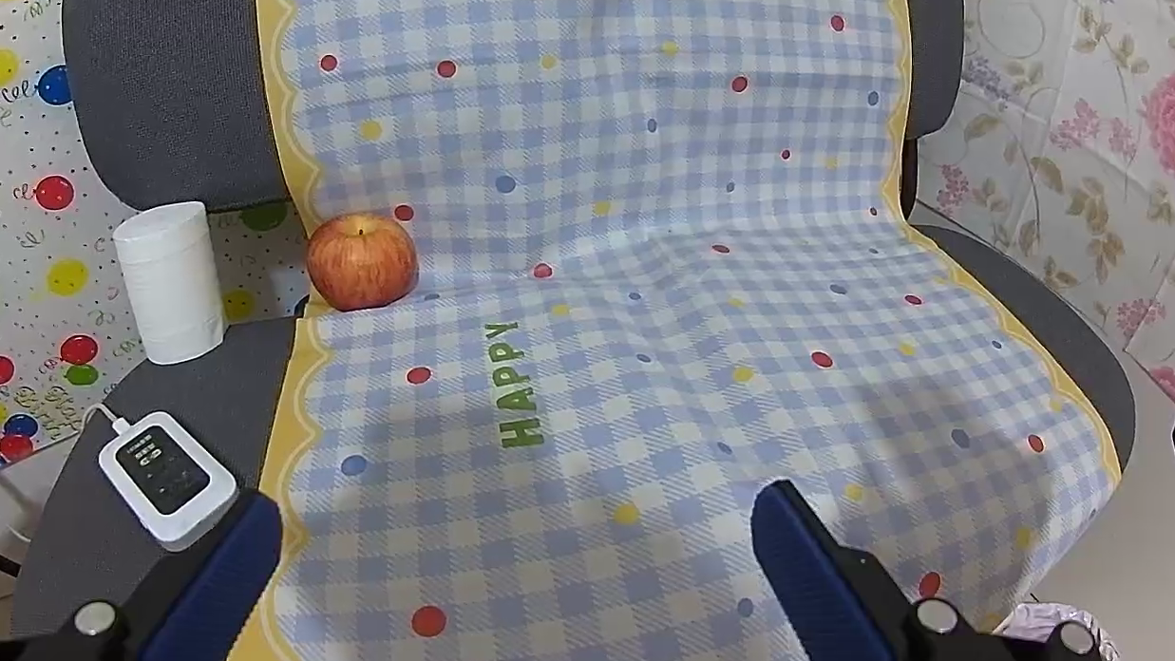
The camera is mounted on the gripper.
Relative to the photo, should the blue checked cloth at pixel 619,85 be pushed down or up so it arrives at the white paper roll? Format: JSON

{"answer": "down"}

Would the robot find the red apple narrow enough for its fingers, which open to 0.06 m? Format: JSON

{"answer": false}

Along the horizontal axis of the image, is the red apple left or right of the white paper roll? Format: JSON

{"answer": "right"}

